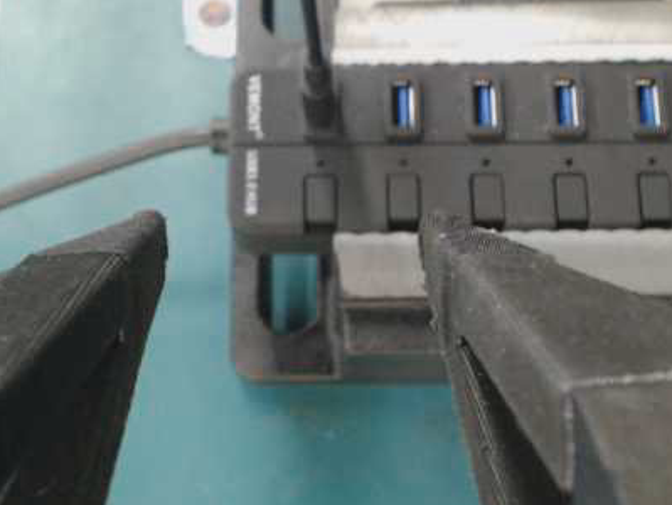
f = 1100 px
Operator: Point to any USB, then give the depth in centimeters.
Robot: (317, 106), 26.6 centimetres
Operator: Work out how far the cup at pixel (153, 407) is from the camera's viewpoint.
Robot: I can't tell, because I don't see any cup.
